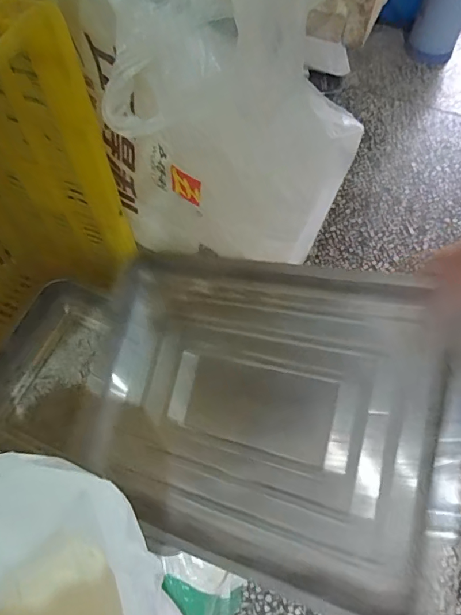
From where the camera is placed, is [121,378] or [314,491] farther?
[121,378]

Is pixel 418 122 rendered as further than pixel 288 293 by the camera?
Yes

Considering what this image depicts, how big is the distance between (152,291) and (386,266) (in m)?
0.778

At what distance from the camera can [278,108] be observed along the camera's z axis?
0.390m

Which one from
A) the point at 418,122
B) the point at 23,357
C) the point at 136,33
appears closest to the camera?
the point at 136,33

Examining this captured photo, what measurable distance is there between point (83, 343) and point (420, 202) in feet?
3.429

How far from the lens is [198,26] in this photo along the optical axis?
0.357 metres

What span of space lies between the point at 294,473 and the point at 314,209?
0.955ft

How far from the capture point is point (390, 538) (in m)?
0.450

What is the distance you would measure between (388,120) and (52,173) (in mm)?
1251

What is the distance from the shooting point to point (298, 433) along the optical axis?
20.75 inches

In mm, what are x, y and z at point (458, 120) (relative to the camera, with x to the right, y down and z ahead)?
(737, -607, 1479)

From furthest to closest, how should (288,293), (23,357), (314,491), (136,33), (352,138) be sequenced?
(23,357), (288,293), (314,491), (352,138), (136,33)

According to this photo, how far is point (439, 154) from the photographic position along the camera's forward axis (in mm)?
1406

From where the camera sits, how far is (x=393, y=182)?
134.3cm

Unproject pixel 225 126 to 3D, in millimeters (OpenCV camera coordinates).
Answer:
(-6, -165, 408)

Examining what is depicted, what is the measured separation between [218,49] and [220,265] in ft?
0.899

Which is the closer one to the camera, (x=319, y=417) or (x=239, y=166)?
(x=239, y=166)

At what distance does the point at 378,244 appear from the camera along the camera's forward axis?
1235 mm

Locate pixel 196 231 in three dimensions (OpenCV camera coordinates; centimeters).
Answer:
(-4.5, -9.7, 57.4)

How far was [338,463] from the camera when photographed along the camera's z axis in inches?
19.49

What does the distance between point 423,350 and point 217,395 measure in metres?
0.250

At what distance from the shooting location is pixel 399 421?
0.477 meters
